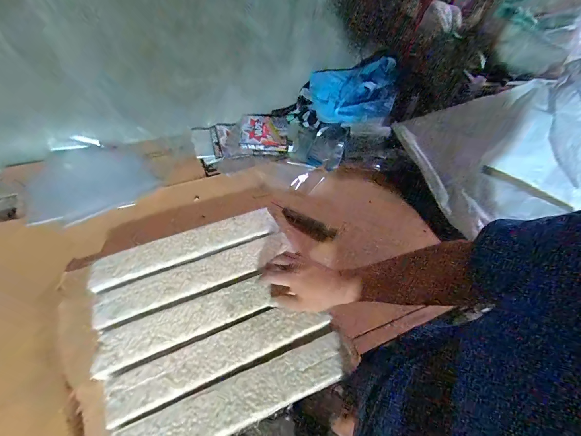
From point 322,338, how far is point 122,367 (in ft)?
1.061

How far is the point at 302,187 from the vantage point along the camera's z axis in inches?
30.70

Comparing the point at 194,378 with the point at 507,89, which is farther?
the point at 507,89

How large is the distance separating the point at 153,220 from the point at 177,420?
0.437 m

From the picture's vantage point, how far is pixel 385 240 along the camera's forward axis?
70.0 cm

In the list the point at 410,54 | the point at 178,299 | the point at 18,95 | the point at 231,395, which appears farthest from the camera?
the point at 410,54

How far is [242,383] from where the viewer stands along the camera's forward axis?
455 millimetres

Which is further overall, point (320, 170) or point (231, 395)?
point (320, 170)

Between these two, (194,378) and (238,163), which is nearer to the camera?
(194,378)

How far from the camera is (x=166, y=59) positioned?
2.248 feet

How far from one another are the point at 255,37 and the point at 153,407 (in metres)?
0.790

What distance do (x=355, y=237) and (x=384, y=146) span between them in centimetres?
27.3

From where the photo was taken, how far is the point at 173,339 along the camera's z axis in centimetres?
48.5

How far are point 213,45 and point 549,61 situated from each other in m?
0.811

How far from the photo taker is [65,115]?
71.5cm

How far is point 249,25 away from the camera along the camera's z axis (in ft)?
2.240

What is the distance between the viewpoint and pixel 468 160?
759 millimetres

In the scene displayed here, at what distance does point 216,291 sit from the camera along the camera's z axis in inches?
21.07

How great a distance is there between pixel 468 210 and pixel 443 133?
0.210 m

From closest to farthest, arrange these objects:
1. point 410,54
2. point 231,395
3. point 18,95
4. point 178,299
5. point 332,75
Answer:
point 231,395, point 178,299, point 18,95, point 410,54, point 332,75

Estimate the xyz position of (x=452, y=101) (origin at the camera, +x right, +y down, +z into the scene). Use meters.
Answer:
(0.425, -0.306, 0.767)

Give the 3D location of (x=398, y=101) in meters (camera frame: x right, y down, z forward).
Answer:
(0.295, -0.319, 0.801)

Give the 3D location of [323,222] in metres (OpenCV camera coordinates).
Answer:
(0.084, 0.011, 0.739)
